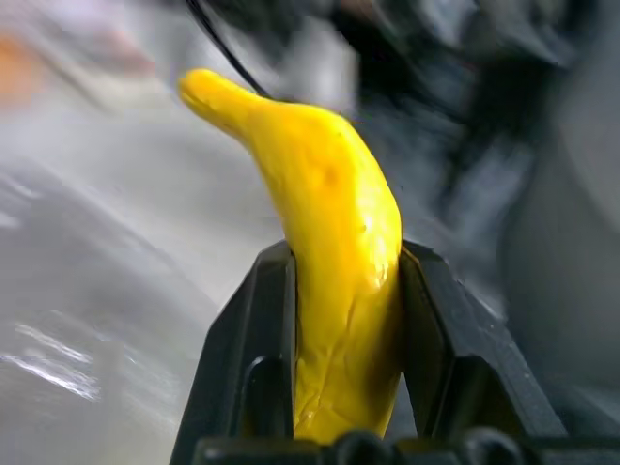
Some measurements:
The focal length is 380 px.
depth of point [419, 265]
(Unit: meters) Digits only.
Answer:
0.075
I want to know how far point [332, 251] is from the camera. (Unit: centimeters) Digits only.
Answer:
7.5
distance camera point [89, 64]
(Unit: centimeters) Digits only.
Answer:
51.8
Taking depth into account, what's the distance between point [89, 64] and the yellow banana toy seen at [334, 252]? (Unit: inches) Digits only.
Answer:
23.2
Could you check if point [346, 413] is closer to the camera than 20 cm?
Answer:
Yes.
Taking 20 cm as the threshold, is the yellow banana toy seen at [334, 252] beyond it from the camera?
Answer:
No.
